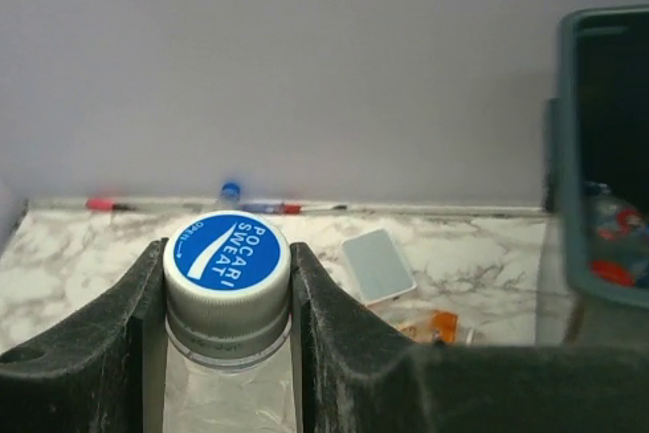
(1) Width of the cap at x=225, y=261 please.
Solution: About 2.8 cm across.
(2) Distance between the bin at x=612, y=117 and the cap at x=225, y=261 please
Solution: About 48.3 cm.
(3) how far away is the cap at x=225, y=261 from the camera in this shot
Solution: Estimated at 12.2 cm.
